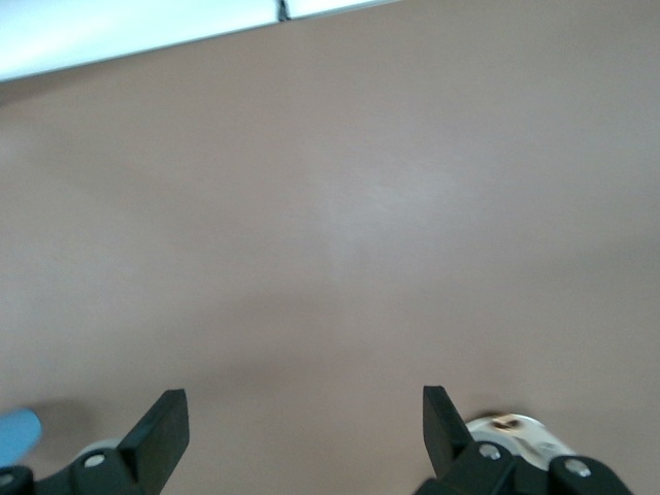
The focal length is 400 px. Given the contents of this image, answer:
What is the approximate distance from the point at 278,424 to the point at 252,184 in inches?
13.44

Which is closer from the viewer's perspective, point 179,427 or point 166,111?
point 179,427

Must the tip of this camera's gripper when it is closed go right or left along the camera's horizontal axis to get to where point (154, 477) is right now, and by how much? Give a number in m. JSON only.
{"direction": "left", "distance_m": 0.044}

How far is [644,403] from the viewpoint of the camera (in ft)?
1.896

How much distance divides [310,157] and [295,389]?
1.076 ft

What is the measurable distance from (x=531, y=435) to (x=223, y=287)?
0.456m

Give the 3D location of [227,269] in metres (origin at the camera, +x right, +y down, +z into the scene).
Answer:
(-0.147, 0.029, 0.559)

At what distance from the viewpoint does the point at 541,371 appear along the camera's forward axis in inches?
22.57

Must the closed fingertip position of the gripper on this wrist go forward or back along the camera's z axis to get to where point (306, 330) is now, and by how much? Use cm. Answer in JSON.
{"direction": "forward", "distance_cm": 39.9}

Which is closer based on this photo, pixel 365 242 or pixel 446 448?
pixel 446 448

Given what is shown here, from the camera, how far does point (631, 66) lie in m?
0.570

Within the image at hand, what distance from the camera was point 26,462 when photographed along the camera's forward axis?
55.3cm

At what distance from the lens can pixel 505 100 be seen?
56.6cm

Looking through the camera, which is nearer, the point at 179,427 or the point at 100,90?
the point at 179,427

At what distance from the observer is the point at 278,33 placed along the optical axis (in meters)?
0.556

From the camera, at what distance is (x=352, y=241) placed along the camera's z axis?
0.563 meters

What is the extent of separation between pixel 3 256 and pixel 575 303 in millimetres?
812

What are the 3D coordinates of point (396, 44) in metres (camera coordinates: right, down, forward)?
(0.090, -0.289, 0.560)

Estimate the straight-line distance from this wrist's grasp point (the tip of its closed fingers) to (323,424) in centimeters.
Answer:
44.4

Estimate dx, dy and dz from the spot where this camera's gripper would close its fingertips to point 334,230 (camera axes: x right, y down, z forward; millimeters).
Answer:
(14, -86, 398)

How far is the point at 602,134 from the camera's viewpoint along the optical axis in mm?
570

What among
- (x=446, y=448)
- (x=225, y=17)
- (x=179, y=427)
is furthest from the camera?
(x=225, y=17)

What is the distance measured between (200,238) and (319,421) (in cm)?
30.7

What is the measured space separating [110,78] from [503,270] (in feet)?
2.019

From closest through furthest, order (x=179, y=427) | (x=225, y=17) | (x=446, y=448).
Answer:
1. (x=446, y=448)
2. (x=179, y=427)
3. (x=225, y=17)

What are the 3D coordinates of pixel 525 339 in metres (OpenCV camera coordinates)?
(0.278, 0.131, 0.572)

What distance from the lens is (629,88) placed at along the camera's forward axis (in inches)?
22.44
